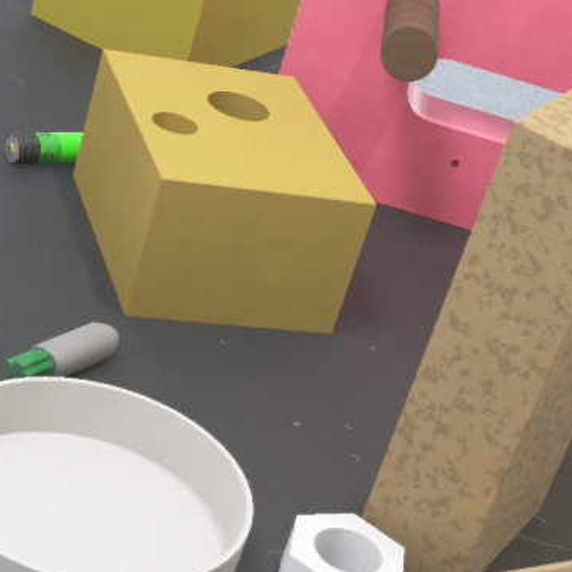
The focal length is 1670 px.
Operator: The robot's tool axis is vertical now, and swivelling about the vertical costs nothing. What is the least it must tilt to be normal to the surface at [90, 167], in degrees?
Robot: 90 degrees
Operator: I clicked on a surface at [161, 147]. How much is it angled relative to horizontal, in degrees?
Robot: 0 degrees
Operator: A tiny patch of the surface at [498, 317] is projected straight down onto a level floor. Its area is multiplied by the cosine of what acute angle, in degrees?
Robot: 90 degrees
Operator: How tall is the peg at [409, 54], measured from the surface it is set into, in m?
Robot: 0.07 metres
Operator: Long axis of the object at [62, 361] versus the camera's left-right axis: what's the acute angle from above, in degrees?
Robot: 54 degrees
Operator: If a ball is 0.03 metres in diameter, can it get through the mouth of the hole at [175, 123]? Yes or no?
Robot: no
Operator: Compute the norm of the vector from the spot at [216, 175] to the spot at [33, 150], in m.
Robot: 0.14 metres
